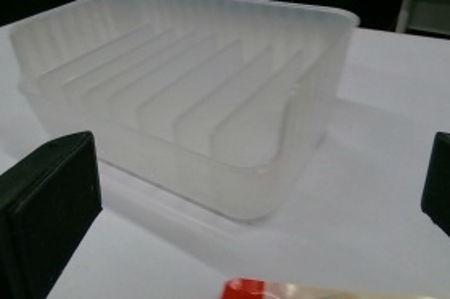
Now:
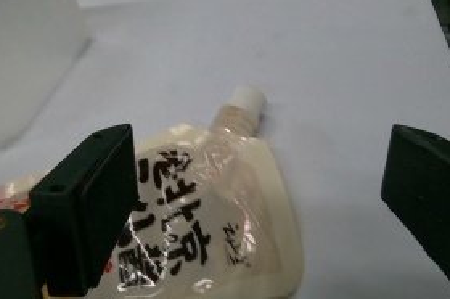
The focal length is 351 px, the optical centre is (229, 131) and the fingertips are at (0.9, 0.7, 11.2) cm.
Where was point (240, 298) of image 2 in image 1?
out of view
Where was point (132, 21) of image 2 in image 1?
[370, 129]
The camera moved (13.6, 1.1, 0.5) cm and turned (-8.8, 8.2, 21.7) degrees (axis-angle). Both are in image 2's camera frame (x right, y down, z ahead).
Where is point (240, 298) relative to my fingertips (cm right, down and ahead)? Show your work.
Same point in image 1: out of view, so can't triangulate
Depth by eye ≈ 12.1 cm
Right of the camera = (x − centre x) × depth ÷ focal length = (240 − 229) × 12.1 ÷ 351 = 0.4 cm
Down from the camera = (y − centre y) × depth ÷ focal length = (298 − 131) × 12.1 ÷ 351 = 5.8 cm
Offset = (right, down, depth) − fingertips = (0.4, 5.8, 12.1) − (0.9, 0.7, 11.2) = (-0.5, 5.1, 0.9) cm
If I closed now, would that point be between the fingertips? no
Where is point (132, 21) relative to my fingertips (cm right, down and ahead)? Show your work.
Same point in image 1: (370, 129)
Lens distortion: small
With the camera's turn undone = (370, 129) rotated by (8.8, -8.2, -21.7) degrees = (298, 35)
Shift in x = 298 − 132 = 166 px
Pixels from centre = 298 − 229 = 69 px
Depth = (focal length × move right − pixels from centre × move ahead) ÷ shift = (351 × 13.6 − 69 × 0.5) ÷ 166 = (4773.6 − 34.5) ÷ 166 = 4739.1 ÷ 166 = 28.5 cm
Right of the camera = (x − centre x) × depth ÷ focal length = (132 − 229) × 28.5 ÷ 351 = -7.9 cm
Down from the camera = (y − centre y) × depth ÷ focal length = (21 − 131) × 28.5 ÷ 351 = -8.9 cm
Offset = (right, down, depth) − fingertips = (-7.9, -8.9, 28.5) − (0.9, 0.7, 11.2) = (-8.8, -9.6, 17.3) cm
If I closed now, would that point be between the fingertips? no
